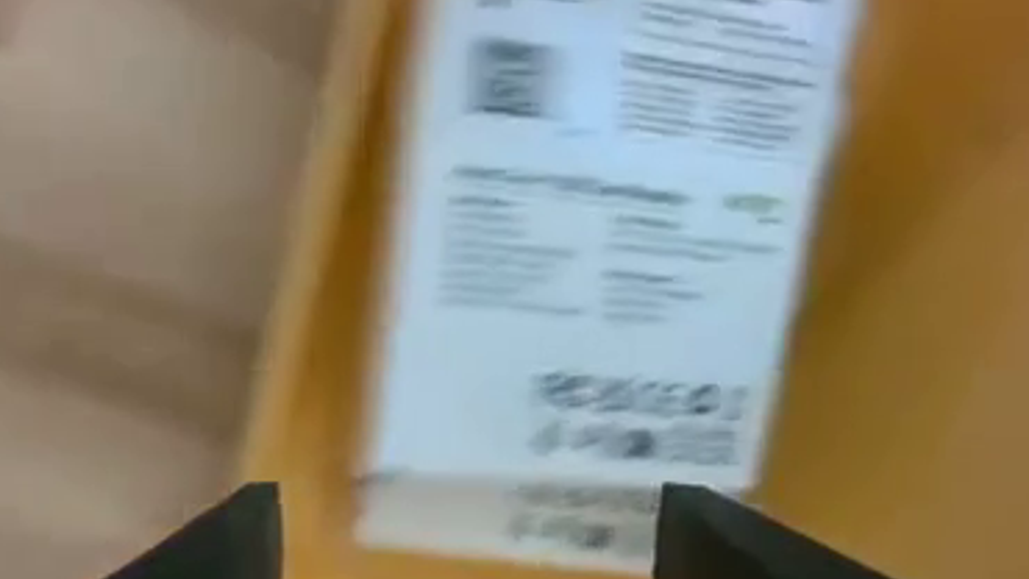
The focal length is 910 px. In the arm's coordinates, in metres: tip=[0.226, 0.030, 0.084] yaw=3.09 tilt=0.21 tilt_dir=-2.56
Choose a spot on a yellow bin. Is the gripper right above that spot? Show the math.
Yellow bin: at (963, 212)
Going straight down, the gripper lands at: (378, 366)
Gap right in the image ≈ 0.111 m
Gap up in the image ≈ 0.035 m
Image right, in the arm's axes = (cos(yaw), sin(yaw)) = (cos(3.09), sin(3.09)) = (-0.999, 0.052)
Image up, in the arm's axes = (-sin(yaw), cos(yaw)) = (-0.052, -0.999)
Move = gap right * image right + gap up * image up = 0.111 * (-0.999, 0.052) + 0.035 * (-0.052, -0.999) = (-0.113, -0.029) m
New position = tip + move = (0.226, 0.030) + (-0.113, -0.029) = (0.113, 0.001) m
Length of the move = sqrt((-0.113)^2 + (-0.029)^2) = 0.117 m
Lined up (within 0.02 m)? 0.117 >= 0.02, so no
